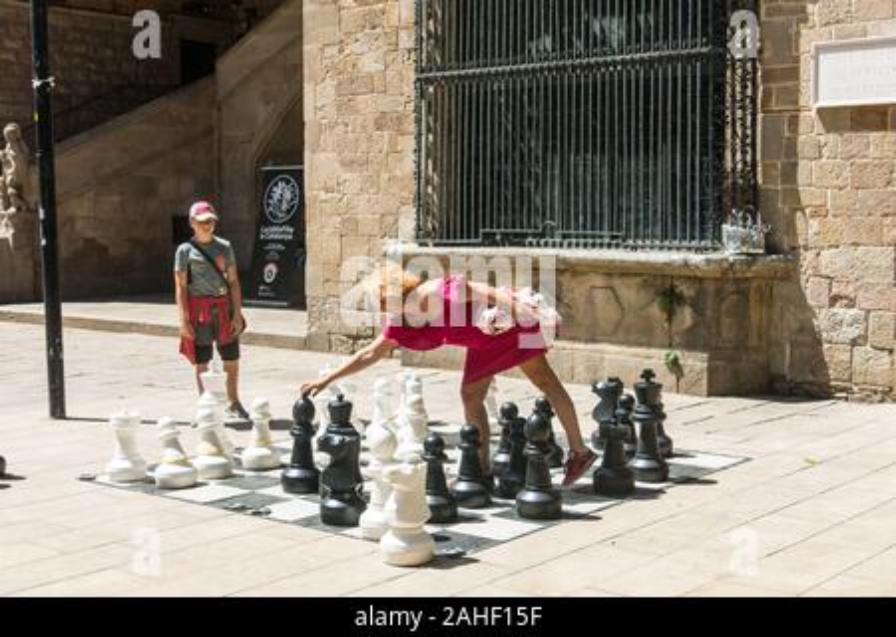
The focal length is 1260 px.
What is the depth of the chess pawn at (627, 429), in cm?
702.7
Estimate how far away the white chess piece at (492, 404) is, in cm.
857.8
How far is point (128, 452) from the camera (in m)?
6.914
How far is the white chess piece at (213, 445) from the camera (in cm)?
710.9
